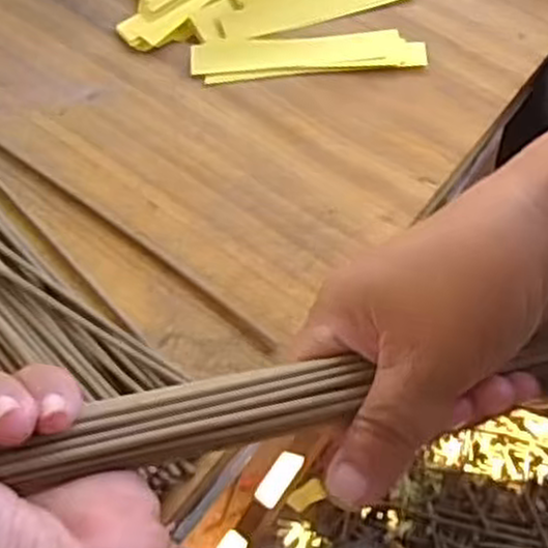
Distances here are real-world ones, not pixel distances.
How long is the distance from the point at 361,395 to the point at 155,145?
0.711 ft

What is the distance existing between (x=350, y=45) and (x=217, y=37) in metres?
0.078

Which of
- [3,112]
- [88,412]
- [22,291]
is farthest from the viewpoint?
[3,112]

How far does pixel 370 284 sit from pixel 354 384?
33mm

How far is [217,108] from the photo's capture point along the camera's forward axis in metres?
0.434

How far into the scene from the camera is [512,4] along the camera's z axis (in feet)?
1.448

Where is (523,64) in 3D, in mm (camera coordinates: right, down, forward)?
(141, -117, 424)

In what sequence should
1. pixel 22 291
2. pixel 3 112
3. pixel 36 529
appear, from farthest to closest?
pixel 3 112
pixel 22 291
pixel 36 529

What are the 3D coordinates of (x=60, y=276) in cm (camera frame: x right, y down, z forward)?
(-10.0, -0.1, 39.4)

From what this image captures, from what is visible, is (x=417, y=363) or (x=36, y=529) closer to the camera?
(x=36, y=529)

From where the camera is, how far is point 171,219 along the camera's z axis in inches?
16.09

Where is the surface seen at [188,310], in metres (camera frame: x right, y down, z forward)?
(-0.039, 0.015, 0.386)

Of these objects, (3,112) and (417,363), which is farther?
(3,112)

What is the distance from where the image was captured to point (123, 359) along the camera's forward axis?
0.365 m

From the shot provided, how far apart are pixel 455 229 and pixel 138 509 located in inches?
4.94

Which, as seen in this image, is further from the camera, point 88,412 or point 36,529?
point 88,412

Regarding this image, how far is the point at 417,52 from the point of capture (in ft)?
1.423

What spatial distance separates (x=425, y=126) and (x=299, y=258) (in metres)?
0.101

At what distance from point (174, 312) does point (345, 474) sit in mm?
154

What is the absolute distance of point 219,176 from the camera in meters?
0.416

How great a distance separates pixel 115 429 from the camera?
0.247 m

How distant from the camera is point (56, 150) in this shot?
17.05 inches

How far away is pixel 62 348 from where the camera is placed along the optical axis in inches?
14.50
